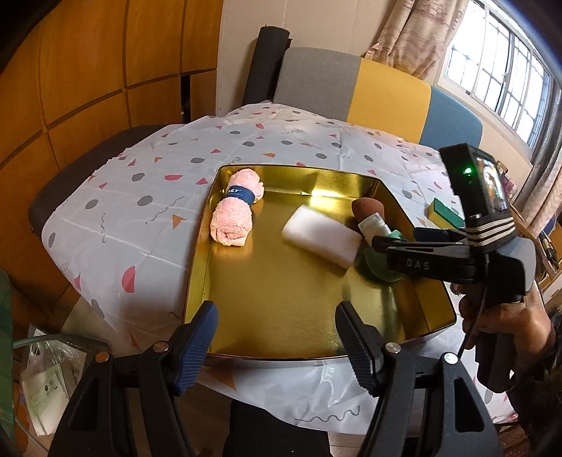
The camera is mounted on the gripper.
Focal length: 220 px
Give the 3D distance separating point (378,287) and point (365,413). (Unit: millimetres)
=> 157
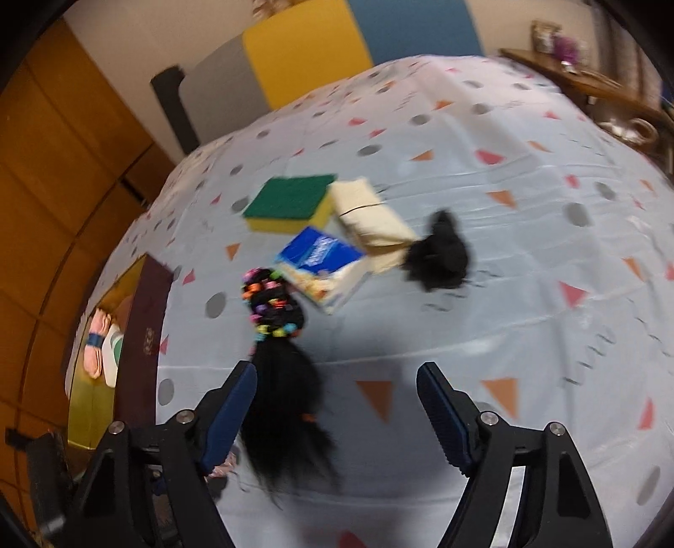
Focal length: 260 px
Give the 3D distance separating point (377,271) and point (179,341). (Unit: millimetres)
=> 227
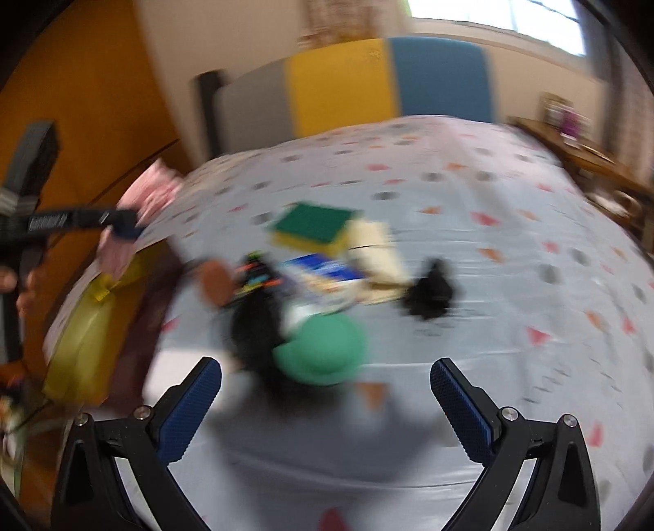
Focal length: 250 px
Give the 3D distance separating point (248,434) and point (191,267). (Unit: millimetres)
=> 279
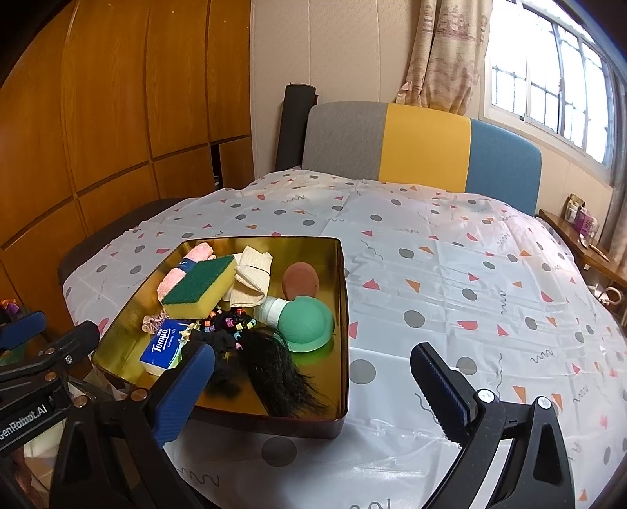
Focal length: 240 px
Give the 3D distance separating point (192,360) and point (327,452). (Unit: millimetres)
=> 159
